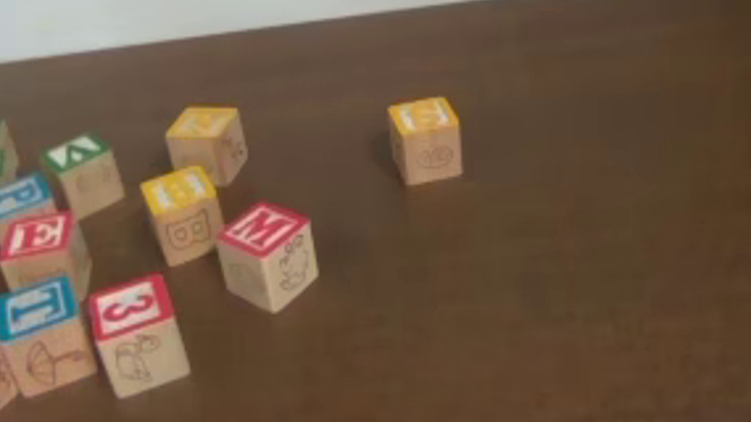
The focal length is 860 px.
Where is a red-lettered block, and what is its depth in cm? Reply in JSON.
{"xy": [46, 251], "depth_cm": 37.1}
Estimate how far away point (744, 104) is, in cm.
46.2
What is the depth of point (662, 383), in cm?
30.7
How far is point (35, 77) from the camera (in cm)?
60.7
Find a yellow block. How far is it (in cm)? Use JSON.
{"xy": [180, 188], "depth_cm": 40.1}
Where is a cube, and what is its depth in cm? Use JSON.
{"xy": [40, 331], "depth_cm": 32.6}
